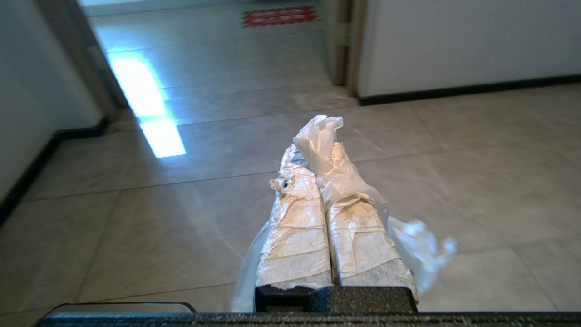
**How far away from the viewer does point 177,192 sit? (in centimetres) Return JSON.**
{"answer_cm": 108.8}

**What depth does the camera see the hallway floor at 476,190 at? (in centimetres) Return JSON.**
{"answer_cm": 100.8}

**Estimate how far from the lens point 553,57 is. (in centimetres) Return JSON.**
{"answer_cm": 138.0}

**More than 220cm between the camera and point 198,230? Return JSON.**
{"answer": false}

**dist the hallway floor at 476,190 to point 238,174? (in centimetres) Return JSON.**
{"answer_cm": 86.2}

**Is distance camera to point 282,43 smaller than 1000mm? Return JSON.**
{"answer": false}

